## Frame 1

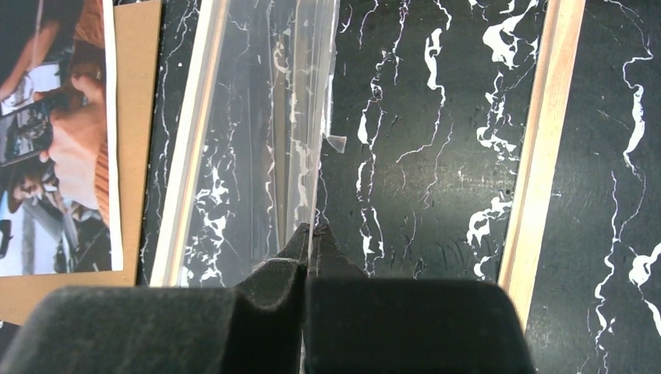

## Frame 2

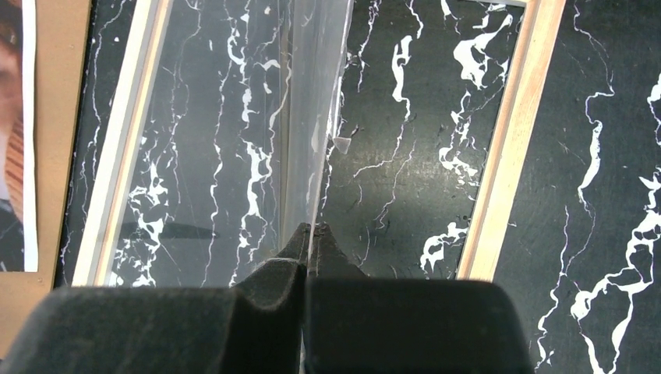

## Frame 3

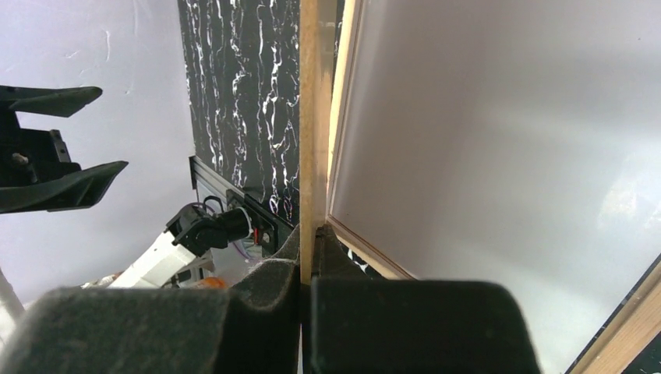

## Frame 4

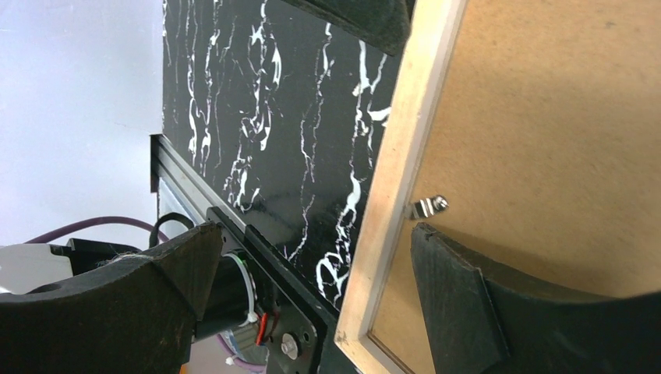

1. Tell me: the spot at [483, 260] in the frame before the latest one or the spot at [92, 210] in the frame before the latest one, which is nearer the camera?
The spot at [483, 260] in the frame before the latest one
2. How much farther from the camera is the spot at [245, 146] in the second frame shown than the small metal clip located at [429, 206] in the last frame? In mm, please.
142 millimetres
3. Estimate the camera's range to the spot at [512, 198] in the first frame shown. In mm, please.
257 millimetres
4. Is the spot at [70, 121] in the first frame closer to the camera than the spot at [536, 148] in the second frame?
No
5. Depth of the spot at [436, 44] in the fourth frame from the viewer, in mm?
129 millimetres
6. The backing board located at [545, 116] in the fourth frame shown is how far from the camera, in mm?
112 millimetres
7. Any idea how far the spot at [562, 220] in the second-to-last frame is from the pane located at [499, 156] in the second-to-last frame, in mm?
68 millimetres
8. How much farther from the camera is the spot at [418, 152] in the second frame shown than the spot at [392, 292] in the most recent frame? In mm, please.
91 millimetres
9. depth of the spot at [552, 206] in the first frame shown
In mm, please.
249 millimetres
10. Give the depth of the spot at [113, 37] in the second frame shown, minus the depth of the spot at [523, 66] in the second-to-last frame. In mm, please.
69 millimetres
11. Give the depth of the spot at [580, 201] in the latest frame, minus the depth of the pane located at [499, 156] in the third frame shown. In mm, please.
-174 millimetres
